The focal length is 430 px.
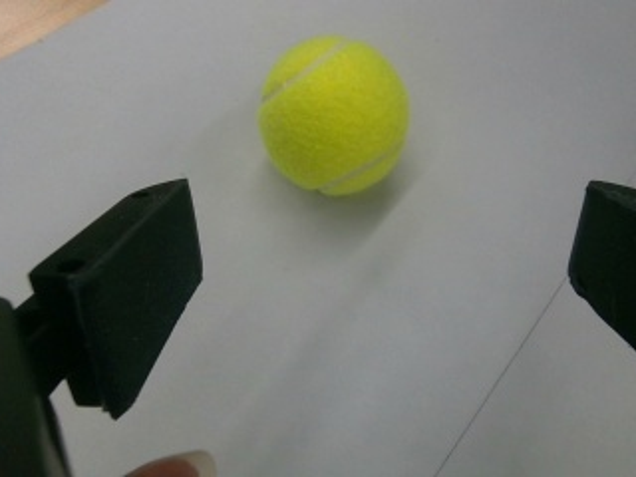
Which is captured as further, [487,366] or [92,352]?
[487,366]

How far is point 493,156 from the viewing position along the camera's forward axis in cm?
22.5

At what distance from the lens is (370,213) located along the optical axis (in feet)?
0.687

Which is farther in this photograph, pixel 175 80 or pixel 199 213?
pixel 175 80

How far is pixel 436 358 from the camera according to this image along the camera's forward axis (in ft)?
0.590

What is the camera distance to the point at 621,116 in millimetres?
239

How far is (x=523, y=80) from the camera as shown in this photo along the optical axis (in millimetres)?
249

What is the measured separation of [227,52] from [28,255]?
14.6cm

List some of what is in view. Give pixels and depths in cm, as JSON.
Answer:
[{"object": "ball", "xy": [334, 114], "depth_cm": 16.2}]

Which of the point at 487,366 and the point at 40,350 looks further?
the point at 487,366

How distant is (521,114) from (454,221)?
0.086 meters

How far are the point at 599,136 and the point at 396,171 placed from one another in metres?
0.124

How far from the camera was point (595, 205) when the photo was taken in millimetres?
83

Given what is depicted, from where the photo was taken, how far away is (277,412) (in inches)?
6.74

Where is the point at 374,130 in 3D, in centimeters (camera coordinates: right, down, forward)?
(2.2, -4.2, 16.7)

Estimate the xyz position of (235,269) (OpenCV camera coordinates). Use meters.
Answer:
(-0.036, 0.014, 0.197)

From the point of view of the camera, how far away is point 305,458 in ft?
0.538

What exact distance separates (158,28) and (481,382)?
0.852ft
